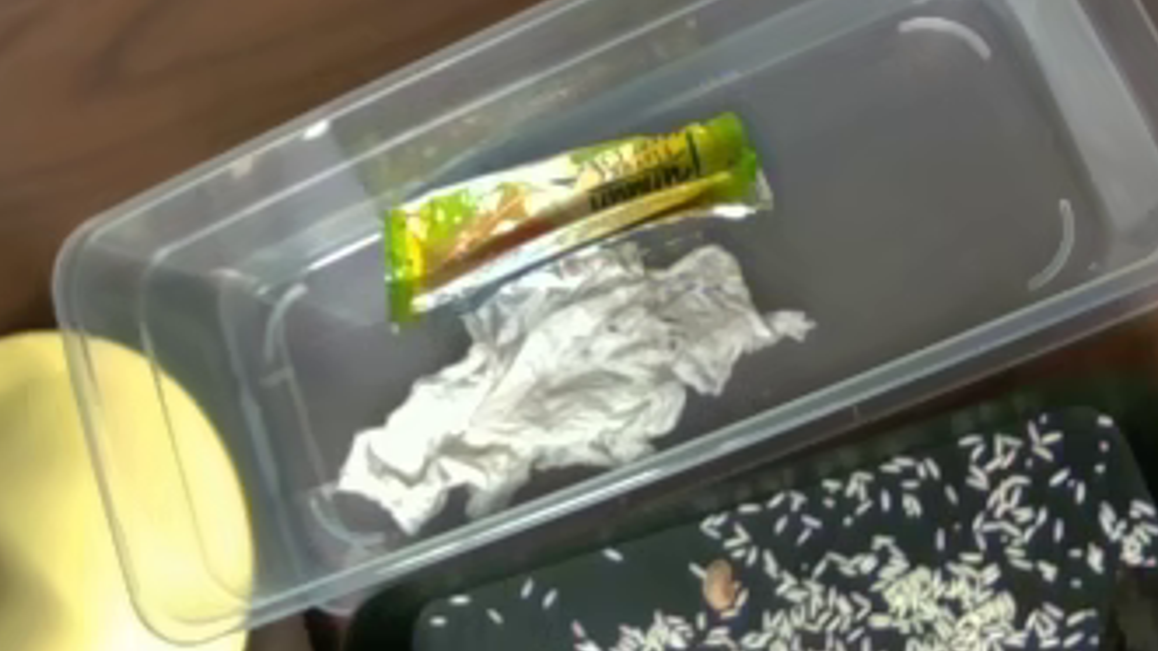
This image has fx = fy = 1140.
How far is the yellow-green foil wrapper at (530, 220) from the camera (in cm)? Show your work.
Real size ~ 13.1 cm
Opposite edges: (387, 266), (750, 150)
Apparent size = sqrt((750 - 387)**2 + (266 - 150)**2) = 381 px
Distance from the camera = focal length * real size / apparent size = 1140 * 13.1 / 381 = 39.2 cm
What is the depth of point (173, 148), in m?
0.47
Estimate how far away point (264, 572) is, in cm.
38.3
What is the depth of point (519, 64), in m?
0.39
